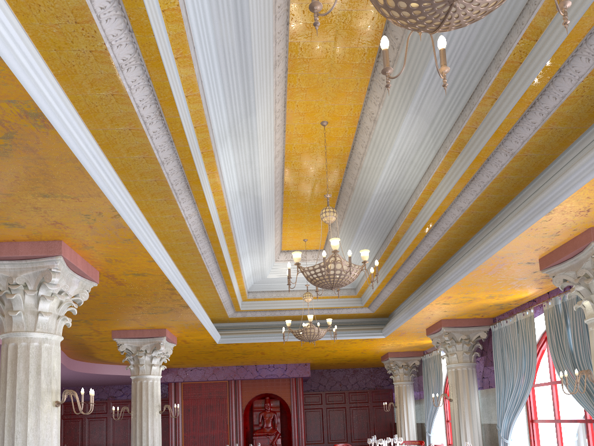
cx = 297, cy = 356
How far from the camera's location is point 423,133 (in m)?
5.46

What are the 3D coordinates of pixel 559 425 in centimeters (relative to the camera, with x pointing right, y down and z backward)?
(462, 121, -874)

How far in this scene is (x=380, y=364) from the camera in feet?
58.8

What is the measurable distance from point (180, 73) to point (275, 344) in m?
8.62

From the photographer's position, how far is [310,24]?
4.54 m

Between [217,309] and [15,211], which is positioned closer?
[15,211]

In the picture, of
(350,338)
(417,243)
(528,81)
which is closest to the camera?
(528,81)

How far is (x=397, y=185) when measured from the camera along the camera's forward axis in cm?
666

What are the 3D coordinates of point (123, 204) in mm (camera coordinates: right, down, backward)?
(-1520, -1338, -4362)

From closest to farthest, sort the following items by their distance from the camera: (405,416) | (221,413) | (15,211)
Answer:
(15,211) → (405,416) → (221,413)

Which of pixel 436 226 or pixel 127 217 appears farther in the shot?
pixel 436 226

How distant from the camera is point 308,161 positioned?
22.8 feet

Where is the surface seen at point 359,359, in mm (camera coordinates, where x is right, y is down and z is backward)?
(2056, 100, -16229)

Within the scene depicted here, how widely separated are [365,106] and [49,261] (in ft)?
12.7

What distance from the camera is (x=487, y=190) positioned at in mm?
5504

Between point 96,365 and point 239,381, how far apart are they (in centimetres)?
457

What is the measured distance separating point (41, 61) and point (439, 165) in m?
4.13

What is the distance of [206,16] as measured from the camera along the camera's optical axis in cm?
372

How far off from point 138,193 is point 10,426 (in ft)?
8.87

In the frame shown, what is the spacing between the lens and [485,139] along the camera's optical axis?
15.4 feet

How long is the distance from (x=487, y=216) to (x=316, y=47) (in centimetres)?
289

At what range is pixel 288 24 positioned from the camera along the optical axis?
4.51 m
